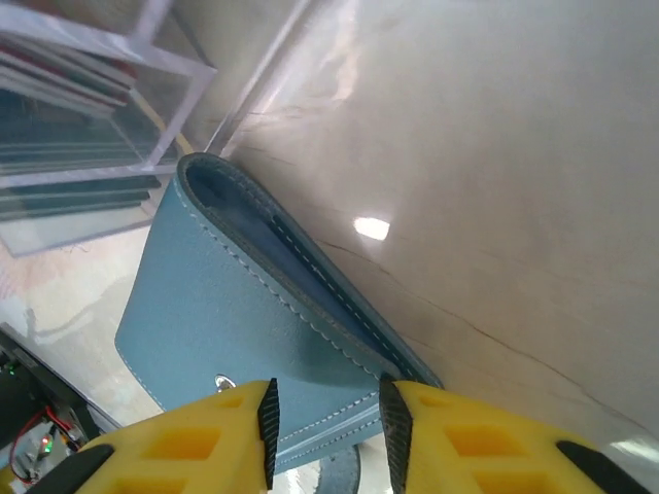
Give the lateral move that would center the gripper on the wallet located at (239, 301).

0.023 m to the left

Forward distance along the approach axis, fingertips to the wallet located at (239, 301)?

0.018 m

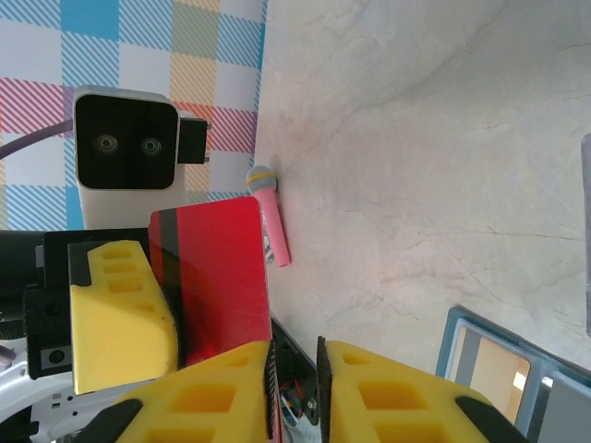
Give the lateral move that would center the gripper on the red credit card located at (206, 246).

0.028 m to the left

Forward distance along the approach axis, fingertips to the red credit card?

0.029 m

